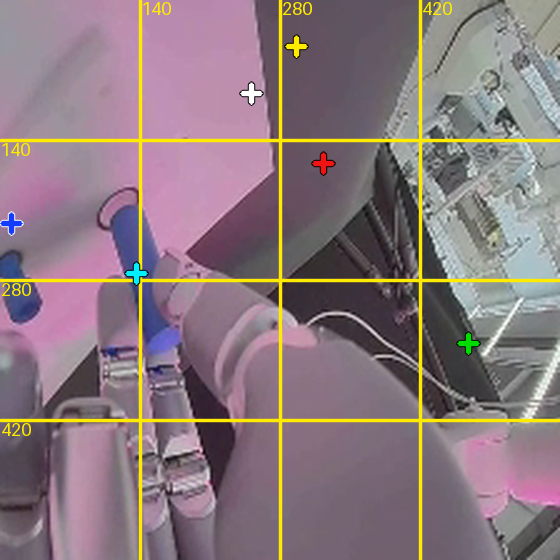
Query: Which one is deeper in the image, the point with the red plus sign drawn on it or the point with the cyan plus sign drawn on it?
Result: point with the red plus sign drawn on it
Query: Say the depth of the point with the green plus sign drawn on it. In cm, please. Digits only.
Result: 140.0
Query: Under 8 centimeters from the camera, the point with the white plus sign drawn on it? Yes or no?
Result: no
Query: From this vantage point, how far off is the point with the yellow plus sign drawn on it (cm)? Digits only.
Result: 15.7
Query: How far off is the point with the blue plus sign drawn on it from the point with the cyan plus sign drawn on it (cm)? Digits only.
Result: 5.1
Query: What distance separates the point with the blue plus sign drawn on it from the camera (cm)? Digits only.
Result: 9.8
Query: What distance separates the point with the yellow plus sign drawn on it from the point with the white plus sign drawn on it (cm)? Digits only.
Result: 2.9
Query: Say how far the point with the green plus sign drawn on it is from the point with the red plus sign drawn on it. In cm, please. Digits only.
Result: 137.8
